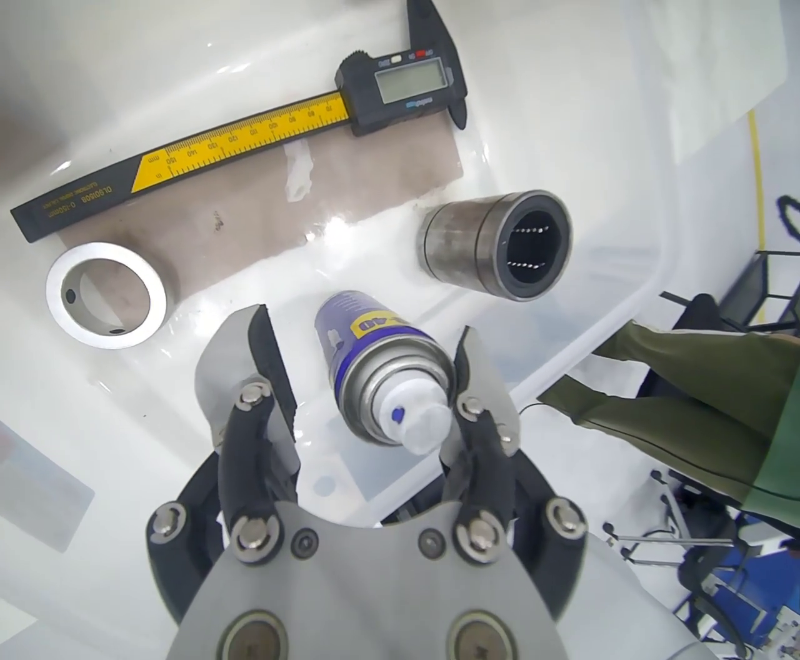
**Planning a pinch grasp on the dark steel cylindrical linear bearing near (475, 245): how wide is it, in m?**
0.049 m.

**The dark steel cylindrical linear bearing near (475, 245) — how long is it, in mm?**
84 mm.

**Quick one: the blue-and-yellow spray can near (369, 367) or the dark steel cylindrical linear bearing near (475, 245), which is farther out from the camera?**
The dark steel cylindrical linear bearing.

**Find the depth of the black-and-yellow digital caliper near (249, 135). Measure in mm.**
140 mm.

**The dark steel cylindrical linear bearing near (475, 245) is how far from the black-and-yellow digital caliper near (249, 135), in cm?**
12.1 cm.

